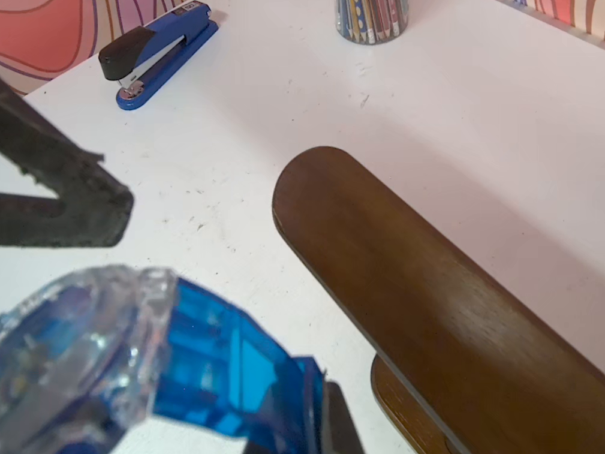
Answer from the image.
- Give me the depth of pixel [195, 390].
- Estimated at 0.072 m.
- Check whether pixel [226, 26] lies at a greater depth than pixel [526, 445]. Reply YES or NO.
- YES
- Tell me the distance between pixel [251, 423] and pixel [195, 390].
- Looks like 0.012 m.
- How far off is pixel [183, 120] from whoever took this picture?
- Maybe 0.421 m.
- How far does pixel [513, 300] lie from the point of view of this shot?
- The camera is 0.137 m from pixel [513, 300].
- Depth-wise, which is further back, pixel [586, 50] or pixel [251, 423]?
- pixel [586, 50]
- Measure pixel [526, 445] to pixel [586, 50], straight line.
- The distance is about 0.414 m.
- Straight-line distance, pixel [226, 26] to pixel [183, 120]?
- roughly 0.149 m
